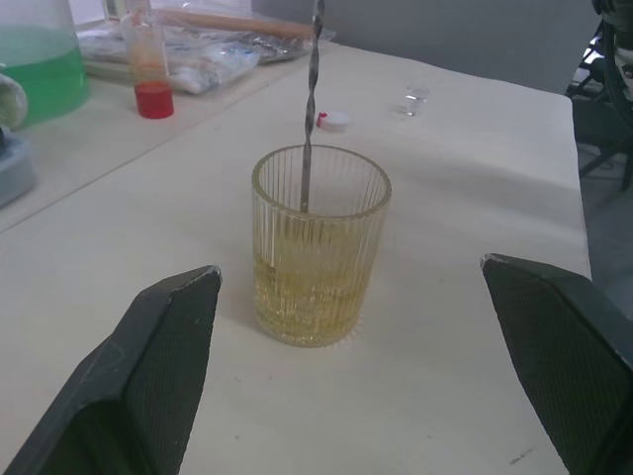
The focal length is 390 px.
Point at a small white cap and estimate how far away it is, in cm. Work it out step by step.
Position in the image: (332, 121)
Edges: (318, 119), (348, 123)
Span in pixels = √((348 − 318)² + (123 − 119)²) = 30 px
Physical span ≈ 3.3 cm
Depth = focal length × physical span ÷ span in pixels = 390 × 3.3 ÷ 30 = 42.9 cm
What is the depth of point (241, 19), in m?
0.625
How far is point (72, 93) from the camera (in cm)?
39.8
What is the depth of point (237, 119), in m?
0.428
